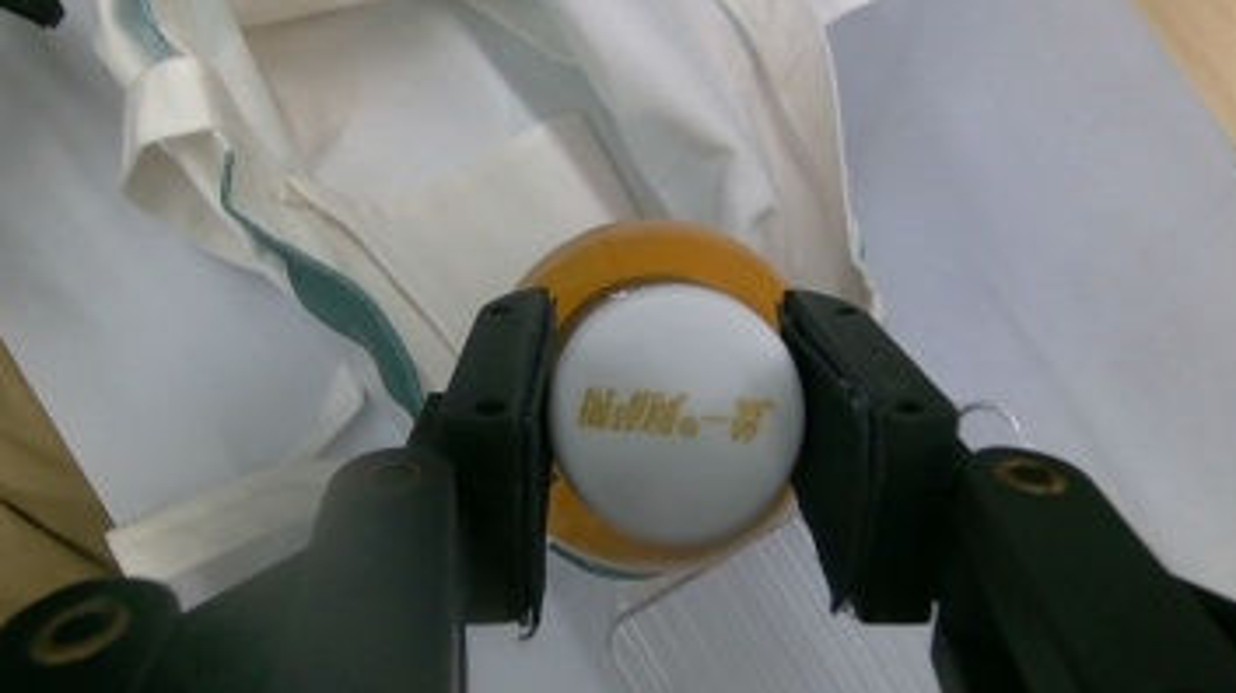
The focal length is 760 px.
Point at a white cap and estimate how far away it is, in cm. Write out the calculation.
Location: (677, 390)
Endpoints: (677, 285), (677, 544)
Span in the image = 544 - 285 = 259 px
Real span ~ 3.0 cm
Distance = focal length * real span / span in the image = 760 * 3.0 / 259 = 8.8 cm
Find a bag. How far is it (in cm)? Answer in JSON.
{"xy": [449, 71], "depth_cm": 33.2}
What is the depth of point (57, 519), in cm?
41.3
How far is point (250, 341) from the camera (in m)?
0.333
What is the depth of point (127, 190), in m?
0.264
